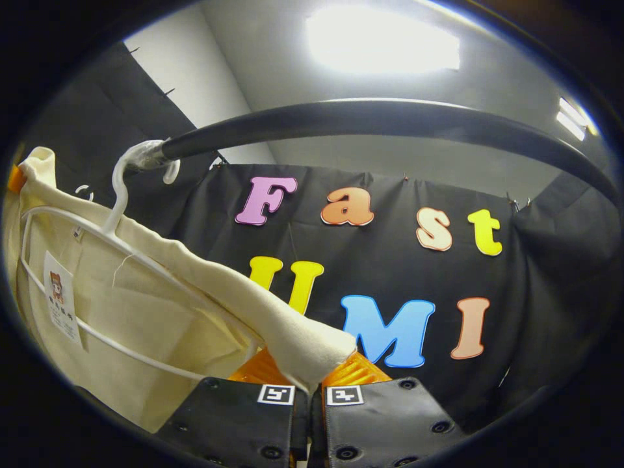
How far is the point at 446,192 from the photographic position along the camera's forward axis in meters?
0.830

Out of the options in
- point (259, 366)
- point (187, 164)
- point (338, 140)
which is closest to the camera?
point (259, 366)

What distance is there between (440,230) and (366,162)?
5.362 feet

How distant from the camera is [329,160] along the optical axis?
2232mm

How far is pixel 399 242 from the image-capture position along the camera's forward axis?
2.359 feet

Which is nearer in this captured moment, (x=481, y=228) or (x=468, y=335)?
(x=468, y=335)

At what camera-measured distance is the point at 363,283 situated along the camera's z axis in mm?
654

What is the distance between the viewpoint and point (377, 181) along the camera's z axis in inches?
35.46

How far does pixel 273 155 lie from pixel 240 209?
179.2cm

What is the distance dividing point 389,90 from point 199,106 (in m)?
1.520

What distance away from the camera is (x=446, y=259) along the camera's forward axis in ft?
2.160

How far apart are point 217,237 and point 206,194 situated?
0.347 metres

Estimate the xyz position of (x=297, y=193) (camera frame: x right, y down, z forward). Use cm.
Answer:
(-6.4, -20.4, 90.3)

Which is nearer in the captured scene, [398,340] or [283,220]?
[398,340]

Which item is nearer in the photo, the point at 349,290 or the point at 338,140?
the point at 349,290

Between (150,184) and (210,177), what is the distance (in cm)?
38.3

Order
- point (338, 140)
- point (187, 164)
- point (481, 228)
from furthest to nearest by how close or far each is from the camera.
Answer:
1. point (338, 140)
2. point (187, 164)
3. point (481, 228)

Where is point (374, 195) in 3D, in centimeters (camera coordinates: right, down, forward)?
(26.5, -18.5, 85.0)

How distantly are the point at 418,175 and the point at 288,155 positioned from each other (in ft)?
5.012

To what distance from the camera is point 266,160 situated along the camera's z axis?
220.0cm

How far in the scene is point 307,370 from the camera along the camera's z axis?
0.263 ft

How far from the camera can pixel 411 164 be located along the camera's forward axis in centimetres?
192.0

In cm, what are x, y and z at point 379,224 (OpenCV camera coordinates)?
(26.1, -4.2, 77.0)
